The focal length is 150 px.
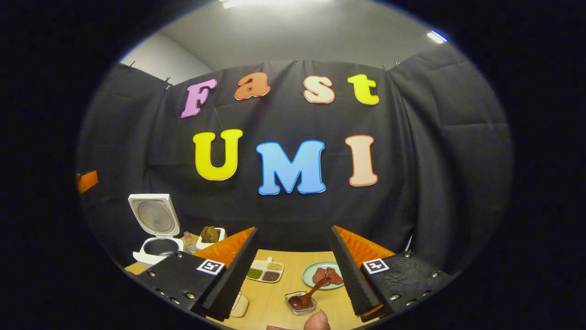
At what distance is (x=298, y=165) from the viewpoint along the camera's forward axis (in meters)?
0.744

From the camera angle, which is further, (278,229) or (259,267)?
(278,229)

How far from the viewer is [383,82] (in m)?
0.758

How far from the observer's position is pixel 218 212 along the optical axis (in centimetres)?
75.7

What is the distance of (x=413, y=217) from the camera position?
0.636 meters

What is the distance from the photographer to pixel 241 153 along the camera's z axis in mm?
758

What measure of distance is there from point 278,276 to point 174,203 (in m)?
0.808

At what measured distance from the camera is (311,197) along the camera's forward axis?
746 mm

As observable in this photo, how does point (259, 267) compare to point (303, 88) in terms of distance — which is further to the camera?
point (303, 88)

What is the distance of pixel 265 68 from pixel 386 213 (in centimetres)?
132.5

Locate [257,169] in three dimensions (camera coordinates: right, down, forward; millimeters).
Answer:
(-194, 9, 759)

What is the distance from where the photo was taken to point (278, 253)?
0.641 metres

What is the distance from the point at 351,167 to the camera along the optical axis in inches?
29.04

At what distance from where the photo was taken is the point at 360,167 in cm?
72.7

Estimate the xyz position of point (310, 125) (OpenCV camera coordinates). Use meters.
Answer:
(0.085, -0.261, 0.755)

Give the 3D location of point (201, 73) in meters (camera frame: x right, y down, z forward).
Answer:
(-1.424, -1.644, 1.437)

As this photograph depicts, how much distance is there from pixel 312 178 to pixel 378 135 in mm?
481

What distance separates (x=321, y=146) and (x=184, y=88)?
1.138 meters

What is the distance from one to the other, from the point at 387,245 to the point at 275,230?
0.755 m

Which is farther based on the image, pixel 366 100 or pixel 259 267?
pixel 366 100

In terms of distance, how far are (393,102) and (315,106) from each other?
0.558 m
